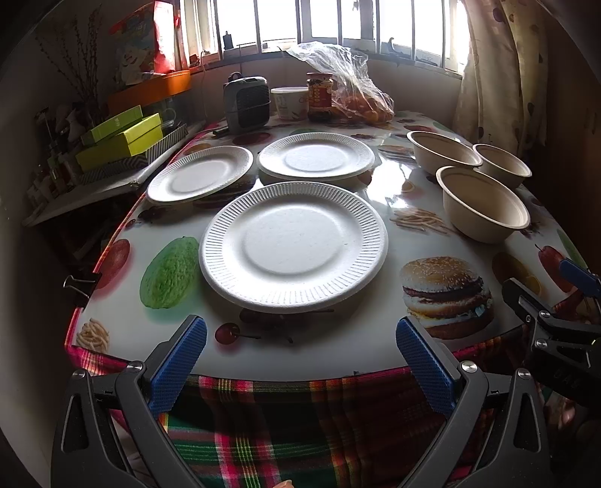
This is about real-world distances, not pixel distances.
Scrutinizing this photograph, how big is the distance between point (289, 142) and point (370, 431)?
412 mm

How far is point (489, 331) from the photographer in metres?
0.134

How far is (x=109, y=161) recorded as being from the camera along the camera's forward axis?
0.419 metres

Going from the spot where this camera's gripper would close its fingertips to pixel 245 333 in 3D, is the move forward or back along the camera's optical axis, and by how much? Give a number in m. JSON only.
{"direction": "forward", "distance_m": 0.026}

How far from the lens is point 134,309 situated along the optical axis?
172mm

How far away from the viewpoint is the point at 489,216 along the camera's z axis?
0.748ft

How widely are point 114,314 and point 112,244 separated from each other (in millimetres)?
126

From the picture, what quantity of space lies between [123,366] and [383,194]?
0.331m

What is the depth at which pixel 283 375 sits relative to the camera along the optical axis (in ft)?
0.445

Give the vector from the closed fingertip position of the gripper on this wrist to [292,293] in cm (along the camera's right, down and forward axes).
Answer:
(-0.5, -0.4, 3.9)

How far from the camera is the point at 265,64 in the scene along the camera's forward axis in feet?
1.971

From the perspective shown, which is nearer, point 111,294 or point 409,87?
point 111,294

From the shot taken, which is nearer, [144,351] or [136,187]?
[144,351]

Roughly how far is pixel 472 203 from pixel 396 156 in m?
0.166

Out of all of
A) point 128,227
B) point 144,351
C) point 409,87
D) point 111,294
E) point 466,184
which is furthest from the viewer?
point 409,87

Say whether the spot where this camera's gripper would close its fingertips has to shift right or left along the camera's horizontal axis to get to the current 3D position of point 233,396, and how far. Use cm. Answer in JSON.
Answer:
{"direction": "left", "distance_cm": 4.4}

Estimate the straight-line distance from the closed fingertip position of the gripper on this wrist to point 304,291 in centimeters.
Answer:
4.1

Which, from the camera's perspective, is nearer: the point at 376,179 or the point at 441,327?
the point at 441,327

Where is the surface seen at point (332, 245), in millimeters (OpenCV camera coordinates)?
(31, -6, 212)

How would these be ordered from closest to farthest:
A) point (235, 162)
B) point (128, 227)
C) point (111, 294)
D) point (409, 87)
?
1. point (111, 294)
2. point (128, 227)
3. point (235, 162)
4. point (409, 87)

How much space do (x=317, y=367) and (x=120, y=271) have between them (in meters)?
0.233

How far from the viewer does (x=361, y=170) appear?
283 mm

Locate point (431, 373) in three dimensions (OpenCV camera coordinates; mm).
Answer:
(52, 47, 70)

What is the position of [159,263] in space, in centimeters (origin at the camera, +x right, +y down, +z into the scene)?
(-14.7, 1.2, 21.0)

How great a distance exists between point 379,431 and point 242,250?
196 mm

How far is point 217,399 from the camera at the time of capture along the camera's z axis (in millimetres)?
130

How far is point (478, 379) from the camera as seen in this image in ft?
0.174
